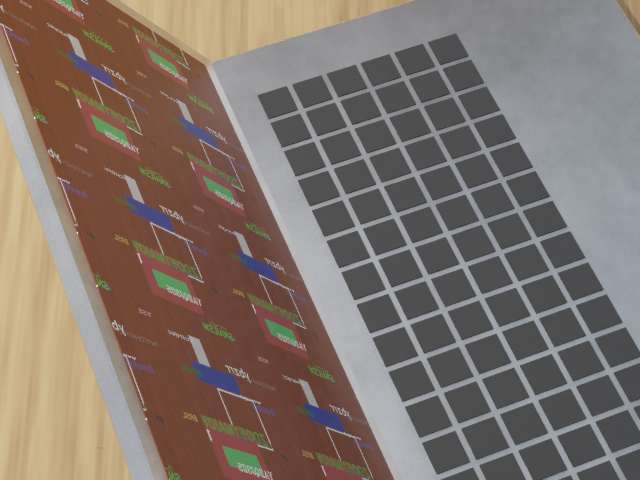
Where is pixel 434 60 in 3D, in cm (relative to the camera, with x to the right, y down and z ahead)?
(5.9, -9.3, 79.7)

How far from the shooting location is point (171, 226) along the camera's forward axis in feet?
2.045

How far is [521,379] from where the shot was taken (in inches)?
27.43

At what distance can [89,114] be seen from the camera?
2.040 ft

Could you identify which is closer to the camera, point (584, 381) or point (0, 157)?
point (584, 381)

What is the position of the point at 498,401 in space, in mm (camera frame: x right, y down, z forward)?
(80, 72, 690)

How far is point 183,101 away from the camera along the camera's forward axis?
72.5cm

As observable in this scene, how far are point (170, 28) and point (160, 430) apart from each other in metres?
0.360

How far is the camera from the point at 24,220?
75.8cm

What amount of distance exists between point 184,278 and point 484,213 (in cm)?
19.6

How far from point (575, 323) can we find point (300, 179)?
0.152 m

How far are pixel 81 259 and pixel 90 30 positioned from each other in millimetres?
172

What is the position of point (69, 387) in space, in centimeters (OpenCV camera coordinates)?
(-11.5, 6.8, 70.8)

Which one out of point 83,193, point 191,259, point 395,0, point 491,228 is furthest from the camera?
point 395,0

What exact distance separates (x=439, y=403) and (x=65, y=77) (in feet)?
0.721

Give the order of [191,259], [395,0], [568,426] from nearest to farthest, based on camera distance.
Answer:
[191,259], [568,426], [395,0]

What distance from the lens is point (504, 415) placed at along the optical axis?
0.686 meters

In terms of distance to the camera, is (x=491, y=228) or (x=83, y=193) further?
(x=491, y=228)

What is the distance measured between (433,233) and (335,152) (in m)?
0.067

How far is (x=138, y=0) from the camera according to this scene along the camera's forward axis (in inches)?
32.88

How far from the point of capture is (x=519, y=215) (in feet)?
2.444

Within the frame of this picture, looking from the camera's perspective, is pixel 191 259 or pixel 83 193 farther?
pixel 191 259

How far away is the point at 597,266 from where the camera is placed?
729 millimetres
